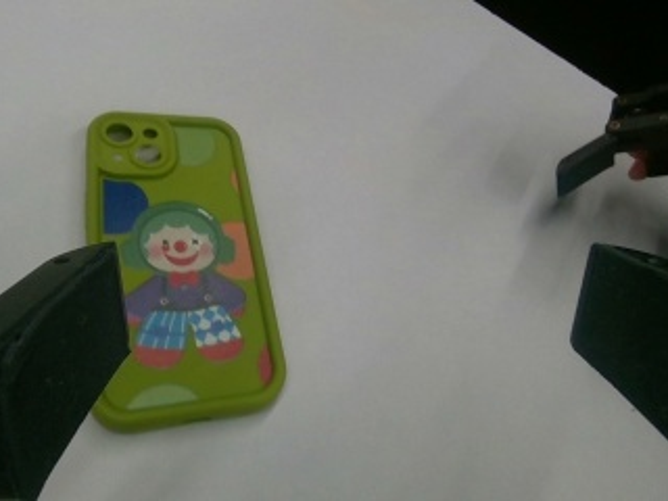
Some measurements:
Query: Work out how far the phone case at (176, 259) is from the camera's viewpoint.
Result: That's 8 in.
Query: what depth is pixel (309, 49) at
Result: About 13 in.
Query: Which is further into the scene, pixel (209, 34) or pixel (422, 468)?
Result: I think pixel (209, 34).
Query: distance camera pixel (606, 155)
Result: Somewhere near 11 in.
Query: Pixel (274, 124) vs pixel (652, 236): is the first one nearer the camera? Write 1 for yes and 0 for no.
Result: 1
